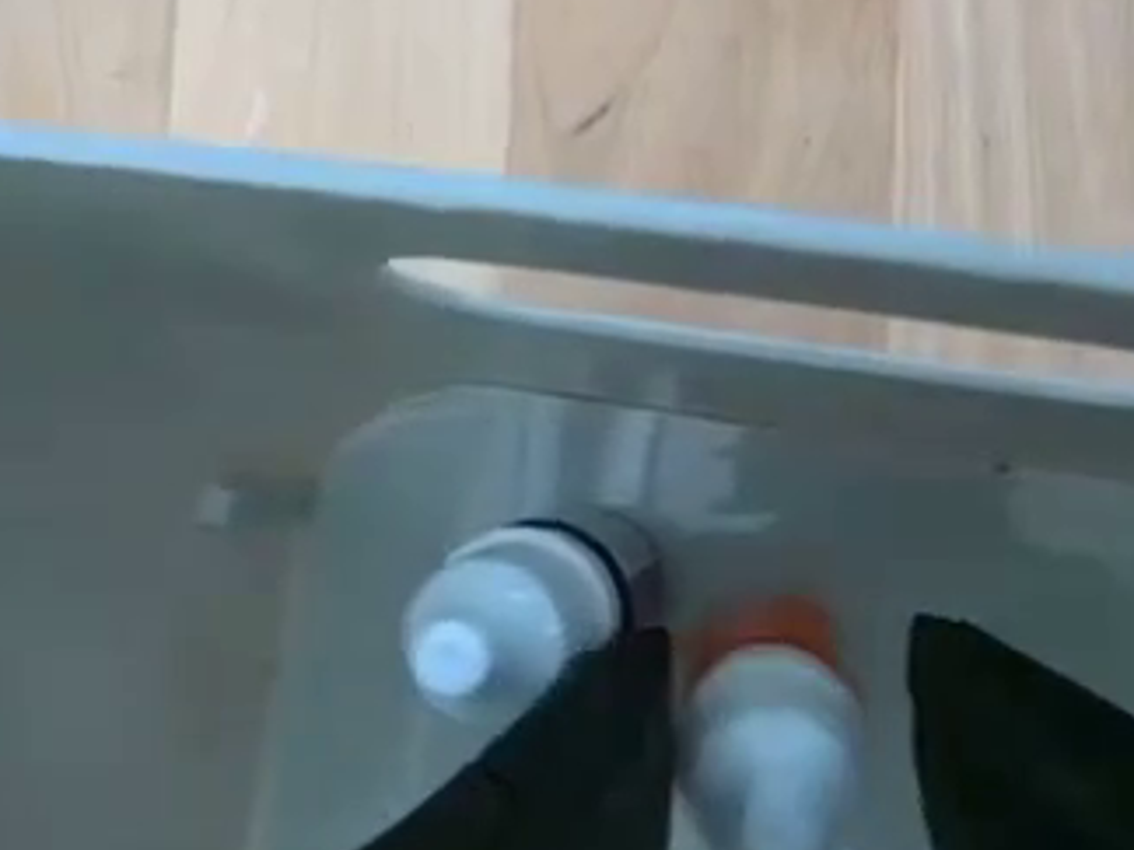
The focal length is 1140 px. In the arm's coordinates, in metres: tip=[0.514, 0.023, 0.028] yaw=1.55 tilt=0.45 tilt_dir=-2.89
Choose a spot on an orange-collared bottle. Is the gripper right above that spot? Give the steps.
Orange-collared bottle: pixel (764, 753)
Where the gripper would land: (782, 651)
Error right in the image ≈ -0.001 m
Error up in the image ≈ -0.006 m
Image right, in the arm's axes = (cos(yaw), sin(yaw)) = (cos(1.55), sin(1.55)) = (0.021, 1.000)
Image up, in the arm's axes = (-sin(yaw), cos(yaw)) = (-1.000, 0.021)
Move = error right * image right + error up * image up = -0.001 * (0.021, 1.000) + (-0.006) * (-1.000, 0.021) = (0.006, -0.001) m
Goal = tip + move = (0.514, 0.023) + (0.006, -0.001) = (0.520, 0.022) m
Distance to move = sqrt(0.006^2 + (-0.001)^2) = 0.006 m
Lined up (within 0.02 m)? 0.006 < 0.02, so yes
